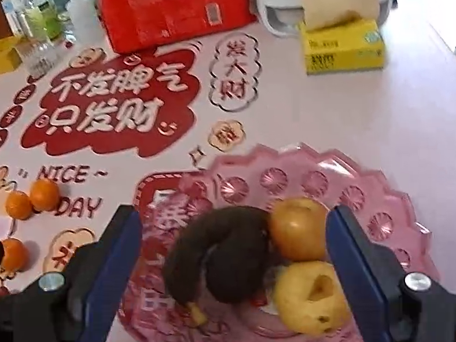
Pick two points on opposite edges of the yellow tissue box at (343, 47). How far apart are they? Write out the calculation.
Real size ≈ 7.5 cm
Endpoints: (341, 24), (345, 71)
Apparent size = √((345 - 341)² + (71 - 24)²) = 47 px
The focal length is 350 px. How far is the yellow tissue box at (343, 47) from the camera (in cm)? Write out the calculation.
Distance = focal length · real size / apparent size = 350 · 7.5 / 47 = 55.9 cm
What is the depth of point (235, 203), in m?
0.37
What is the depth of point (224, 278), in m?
0.29
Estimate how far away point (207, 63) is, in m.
0.62
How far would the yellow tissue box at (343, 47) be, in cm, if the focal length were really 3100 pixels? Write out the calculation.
Distance = focal length · real size / apparent size = 3100 · 7.5 / 47 = 494.7 cm
